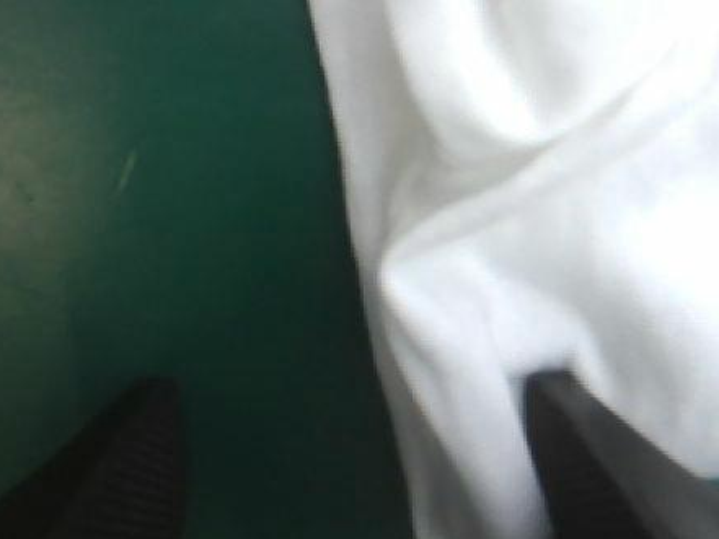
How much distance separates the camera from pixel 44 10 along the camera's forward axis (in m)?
0.09

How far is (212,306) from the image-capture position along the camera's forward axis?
0.350ft

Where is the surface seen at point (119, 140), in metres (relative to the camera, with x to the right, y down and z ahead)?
(-0.029, -0.016, 0.098)

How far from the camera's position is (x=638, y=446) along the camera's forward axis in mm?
94

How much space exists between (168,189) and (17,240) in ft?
0.07

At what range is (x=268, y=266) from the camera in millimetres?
105

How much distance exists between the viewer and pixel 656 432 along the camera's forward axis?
111 mm

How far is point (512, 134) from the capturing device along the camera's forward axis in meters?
0.09

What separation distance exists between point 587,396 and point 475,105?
0.04m

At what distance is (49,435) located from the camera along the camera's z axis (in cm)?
11.4

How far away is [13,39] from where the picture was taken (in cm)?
9.5

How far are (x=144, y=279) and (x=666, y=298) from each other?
0.07m

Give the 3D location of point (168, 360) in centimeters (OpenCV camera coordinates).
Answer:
(-2.6, 1.2, 11.0)

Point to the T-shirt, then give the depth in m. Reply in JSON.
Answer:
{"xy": [617, 111], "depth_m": 0.095}

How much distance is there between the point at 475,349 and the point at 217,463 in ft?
0.13
